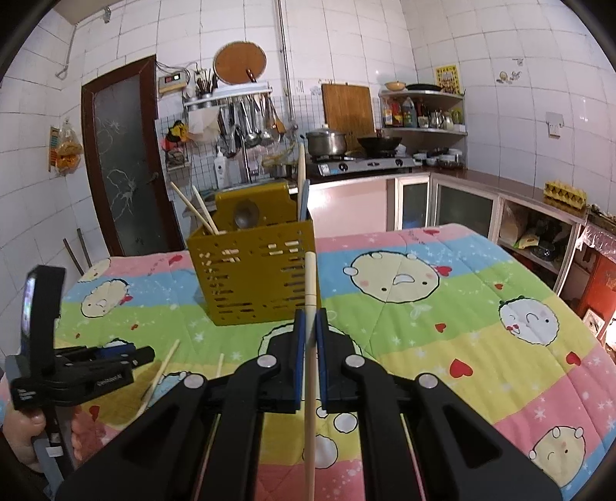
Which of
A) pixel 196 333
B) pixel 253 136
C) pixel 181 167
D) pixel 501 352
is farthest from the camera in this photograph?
pixel 253 136

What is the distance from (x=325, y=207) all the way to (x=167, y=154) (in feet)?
3.407

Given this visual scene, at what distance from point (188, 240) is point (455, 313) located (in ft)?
1.122

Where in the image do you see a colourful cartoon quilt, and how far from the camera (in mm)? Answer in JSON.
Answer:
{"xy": [423, 308], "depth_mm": 278}

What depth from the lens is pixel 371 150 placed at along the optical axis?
4.747 feet

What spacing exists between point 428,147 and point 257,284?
87.11 inches

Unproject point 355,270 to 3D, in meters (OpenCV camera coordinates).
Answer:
(0.076, 0.028, 0.384)

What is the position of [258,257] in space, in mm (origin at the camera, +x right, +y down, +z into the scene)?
(-58, 5, 269)

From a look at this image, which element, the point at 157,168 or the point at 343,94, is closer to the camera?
the point at 157,168

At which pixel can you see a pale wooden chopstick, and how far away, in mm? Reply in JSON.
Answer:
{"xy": [311, 285], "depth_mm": 137}

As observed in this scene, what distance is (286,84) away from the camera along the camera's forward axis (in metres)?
1.371

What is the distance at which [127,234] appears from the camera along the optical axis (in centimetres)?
139.4

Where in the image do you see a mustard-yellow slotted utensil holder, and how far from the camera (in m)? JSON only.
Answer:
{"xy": [253, 269], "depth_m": 0.275}

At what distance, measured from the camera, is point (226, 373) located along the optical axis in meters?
0.226

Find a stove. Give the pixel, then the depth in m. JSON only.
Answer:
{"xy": [357, 162], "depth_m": 1.283}

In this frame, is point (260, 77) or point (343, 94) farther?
point (343, 94)

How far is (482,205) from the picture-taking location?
1090 mm

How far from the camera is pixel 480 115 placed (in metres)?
1.272

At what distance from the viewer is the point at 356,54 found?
56.53 inches

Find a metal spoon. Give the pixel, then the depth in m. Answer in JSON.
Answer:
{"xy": [246, 215], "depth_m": 0.312}

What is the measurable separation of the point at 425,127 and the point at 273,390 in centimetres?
203.6

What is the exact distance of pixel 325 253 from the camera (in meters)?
0.443
